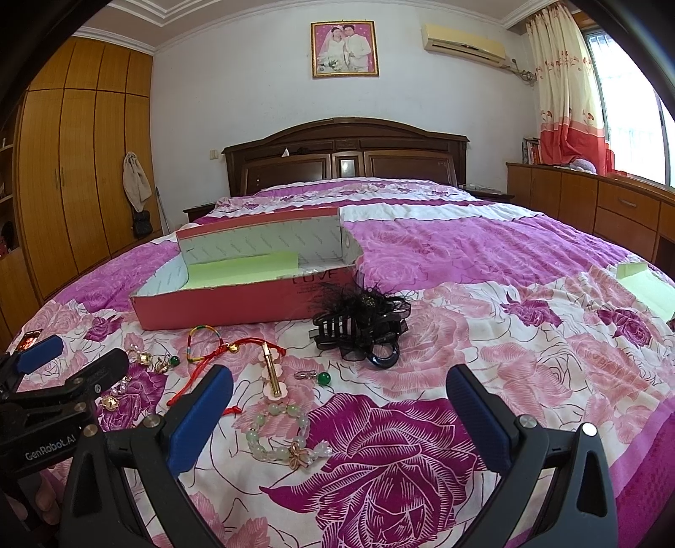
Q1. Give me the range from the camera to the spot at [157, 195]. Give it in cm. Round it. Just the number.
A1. 200

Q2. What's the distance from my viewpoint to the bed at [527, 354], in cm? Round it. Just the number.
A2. 17

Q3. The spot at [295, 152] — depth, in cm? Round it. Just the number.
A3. 187

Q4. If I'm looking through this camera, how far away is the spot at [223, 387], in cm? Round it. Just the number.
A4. 10

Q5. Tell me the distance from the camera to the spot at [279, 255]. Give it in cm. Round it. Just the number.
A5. 40

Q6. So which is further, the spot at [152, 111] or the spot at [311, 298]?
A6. spot at [152, 111]

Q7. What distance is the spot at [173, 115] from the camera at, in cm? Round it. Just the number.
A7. 166

